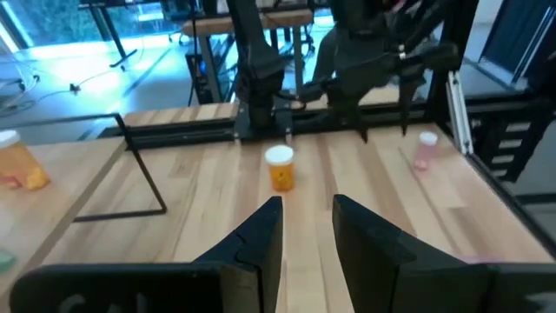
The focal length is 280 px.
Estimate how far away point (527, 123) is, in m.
0.580
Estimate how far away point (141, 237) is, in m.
0.419
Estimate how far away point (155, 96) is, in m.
2.814
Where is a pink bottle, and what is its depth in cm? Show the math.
Location: (427, 136)
Opposite edges: (421, 170), (429, 132)
Apparent size = sqrt((429 - 421)^2 + (170 - 132)^2) = 39 px
Real size ≈ 6.6 cm
Depth = focal length * real size / apparent size = 280 * 6.6 / 39 = 47.4 cm
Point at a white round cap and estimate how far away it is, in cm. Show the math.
Location: (279, 155)
Opposite edges: (265, 155), (293, 155)
Apparent size = 293 - 265 = 28 px
Real size ≈ 4.4 cm
Depth = focal length * real size / apparent size = 280 * 4.4 / 28 = 44.0 cm
